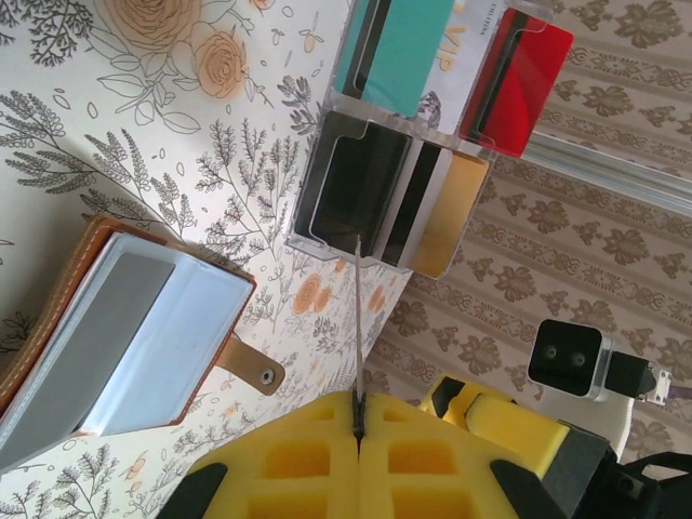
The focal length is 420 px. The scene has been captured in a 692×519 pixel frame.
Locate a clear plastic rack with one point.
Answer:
(389, 195)

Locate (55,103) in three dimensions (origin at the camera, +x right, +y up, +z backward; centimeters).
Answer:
(-9.4, 5.0, -13.4)

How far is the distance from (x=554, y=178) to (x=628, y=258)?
19.1cm

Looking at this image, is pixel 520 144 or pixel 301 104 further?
pixel 520 144

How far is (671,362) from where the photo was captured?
650mm

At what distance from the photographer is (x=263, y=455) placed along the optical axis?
0.222 feet

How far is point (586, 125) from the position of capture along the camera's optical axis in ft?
2.30

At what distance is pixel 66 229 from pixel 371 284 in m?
0.41

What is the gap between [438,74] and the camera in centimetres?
27.2

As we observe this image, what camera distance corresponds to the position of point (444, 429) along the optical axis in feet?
0.24

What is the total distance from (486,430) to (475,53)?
0.751 ft

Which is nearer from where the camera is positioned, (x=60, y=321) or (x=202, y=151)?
(x=60, y=321)

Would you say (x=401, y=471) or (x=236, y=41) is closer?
(x=401, y=471)

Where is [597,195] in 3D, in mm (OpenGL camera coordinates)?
(450, 118, -759)

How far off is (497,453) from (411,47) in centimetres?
25.2

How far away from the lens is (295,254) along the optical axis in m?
0.32

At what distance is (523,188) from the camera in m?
0.79

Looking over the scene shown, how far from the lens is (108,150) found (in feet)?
0.51
